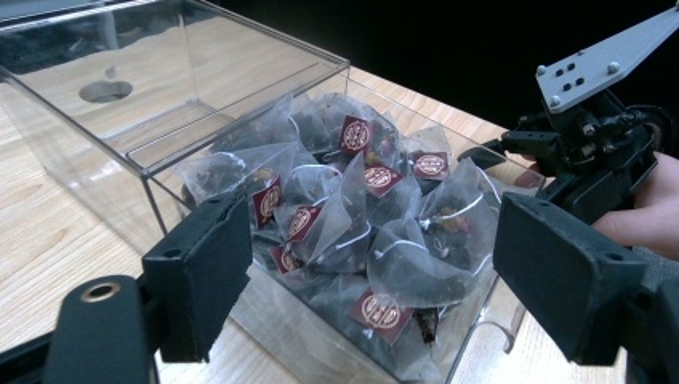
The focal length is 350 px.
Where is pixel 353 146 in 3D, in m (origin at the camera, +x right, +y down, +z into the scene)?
(0.008, -0.026, 0.200)

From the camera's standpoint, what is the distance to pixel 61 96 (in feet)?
0.899

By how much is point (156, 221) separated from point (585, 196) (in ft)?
0.827

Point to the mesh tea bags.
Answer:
(361, 216)

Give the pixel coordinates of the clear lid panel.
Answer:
(160, 88)

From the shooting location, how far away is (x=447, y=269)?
0.495 ft

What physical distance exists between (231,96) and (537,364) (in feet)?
1.071

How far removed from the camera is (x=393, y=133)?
0.211 meters

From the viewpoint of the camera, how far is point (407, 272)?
0.145 metres

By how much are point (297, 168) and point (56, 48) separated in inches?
8.70

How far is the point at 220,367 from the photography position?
0.196m

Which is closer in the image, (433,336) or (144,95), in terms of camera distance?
(433,336)

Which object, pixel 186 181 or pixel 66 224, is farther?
pixel 66 224

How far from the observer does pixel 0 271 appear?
0.221 m

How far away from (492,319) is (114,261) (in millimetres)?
260

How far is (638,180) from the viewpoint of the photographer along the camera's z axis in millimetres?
223

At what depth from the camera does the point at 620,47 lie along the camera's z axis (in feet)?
0.674

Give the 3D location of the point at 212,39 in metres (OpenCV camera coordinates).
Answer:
(-0.112, -0.135, 0.304)
